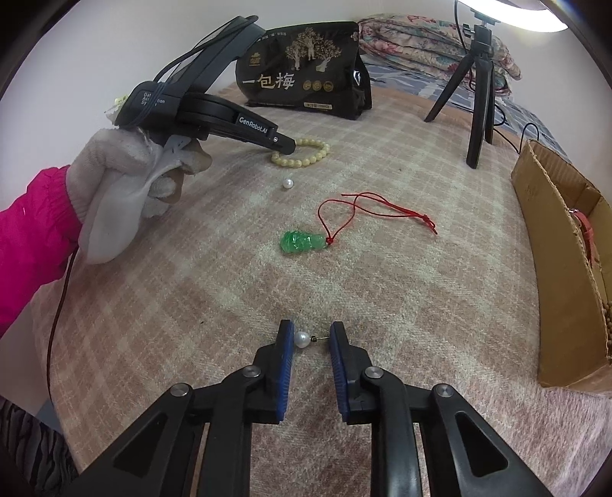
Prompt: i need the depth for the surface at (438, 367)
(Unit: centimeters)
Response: 10.4

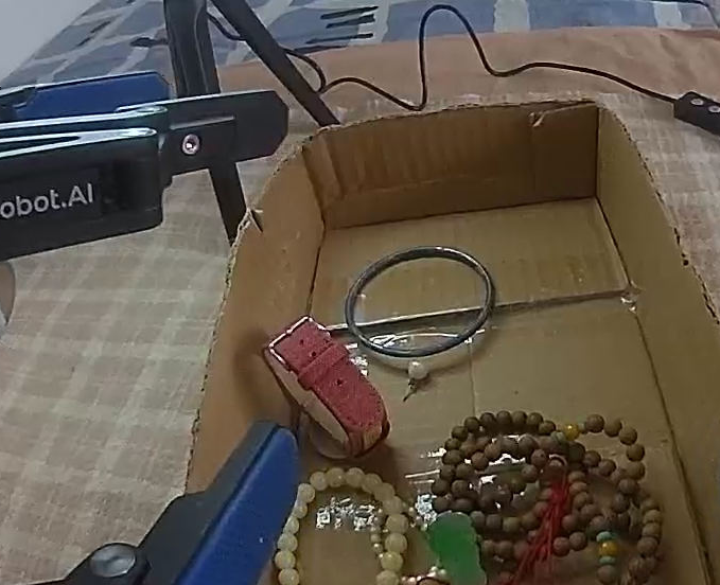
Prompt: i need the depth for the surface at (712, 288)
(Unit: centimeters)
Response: 27.9

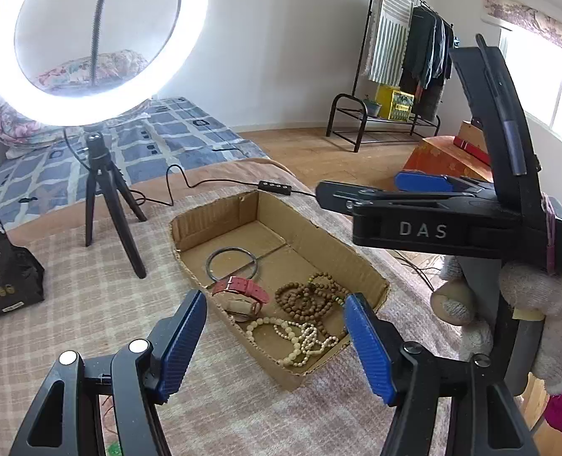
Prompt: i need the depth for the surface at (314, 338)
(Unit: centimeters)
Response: 27.6

